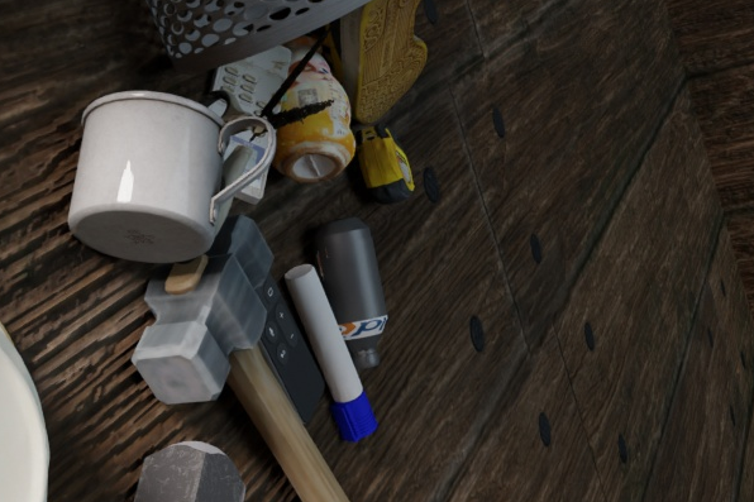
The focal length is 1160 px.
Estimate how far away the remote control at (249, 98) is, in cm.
79.2
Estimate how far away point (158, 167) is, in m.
0.602
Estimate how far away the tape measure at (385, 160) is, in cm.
96.9
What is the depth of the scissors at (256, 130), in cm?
68.3
